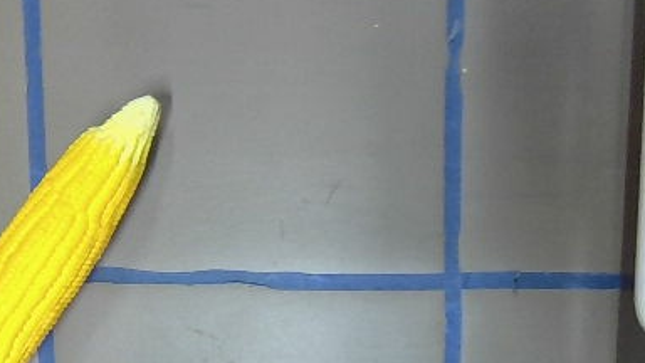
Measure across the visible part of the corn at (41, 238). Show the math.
Real size: about 4.9 cm
Endpoints: (13, 218), (89, 271)
Size in the image = sqrt((89 - 13)^2 + (271 - 218)^2) = 93 px
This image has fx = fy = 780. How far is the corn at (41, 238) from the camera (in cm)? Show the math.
Distance = focal length * real size / size in the image = 780 * 4.9 / 93 = 41.1 cm
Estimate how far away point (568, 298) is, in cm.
45.3
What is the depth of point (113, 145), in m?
0.420
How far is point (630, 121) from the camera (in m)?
0.437
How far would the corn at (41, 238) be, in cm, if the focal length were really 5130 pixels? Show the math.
Distance = focal length * real size / size in the image = 5130 * 4.9 / 93 = 270.3 cm
